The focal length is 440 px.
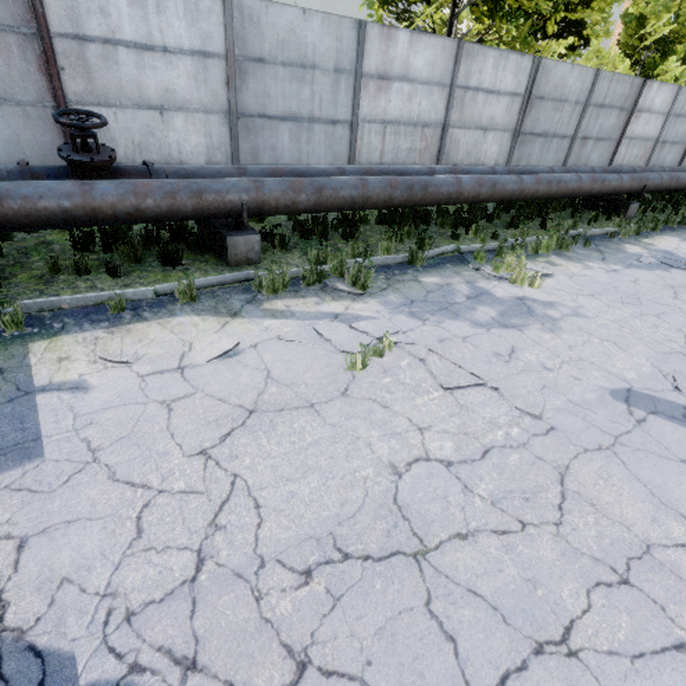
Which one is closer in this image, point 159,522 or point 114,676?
point 114,676

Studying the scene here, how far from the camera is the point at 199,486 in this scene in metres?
3.62

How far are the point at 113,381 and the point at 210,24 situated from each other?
7168mm

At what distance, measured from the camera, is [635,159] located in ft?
58.1

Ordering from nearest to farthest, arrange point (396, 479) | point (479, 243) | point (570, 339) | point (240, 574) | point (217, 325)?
point (240, 574)
point (396, 479)
point (217, 325)
point (570, 339)
point (479, 243)

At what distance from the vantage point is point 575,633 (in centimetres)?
273

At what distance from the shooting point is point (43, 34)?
759cm

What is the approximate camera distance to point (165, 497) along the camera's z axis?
351cm

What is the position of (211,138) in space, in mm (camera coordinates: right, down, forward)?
(-2581, -4032, 9478)

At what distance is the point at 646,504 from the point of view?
3.75 metres

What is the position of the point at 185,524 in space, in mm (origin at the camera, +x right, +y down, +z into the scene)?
(-1175, 1372, 3306)

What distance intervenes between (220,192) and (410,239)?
4.29m

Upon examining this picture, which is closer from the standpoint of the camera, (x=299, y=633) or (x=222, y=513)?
(x=299, y=633)

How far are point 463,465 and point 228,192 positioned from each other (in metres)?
5.41

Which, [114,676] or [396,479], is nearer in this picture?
[114,676]

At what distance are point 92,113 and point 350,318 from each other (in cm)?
467

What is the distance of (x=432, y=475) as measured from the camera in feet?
12.8

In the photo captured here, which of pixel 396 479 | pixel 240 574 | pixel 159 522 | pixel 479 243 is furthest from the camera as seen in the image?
pixel 479 243

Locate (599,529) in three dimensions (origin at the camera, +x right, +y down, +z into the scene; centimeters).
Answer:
(216, 157, 348)

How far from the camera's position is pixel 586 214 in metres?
13.8

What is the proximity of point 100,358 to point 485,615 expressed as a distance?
4.55 metres

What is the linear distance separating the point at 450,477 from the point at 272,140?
342 inches

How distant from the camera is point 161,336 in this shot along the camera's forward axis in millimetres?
5579
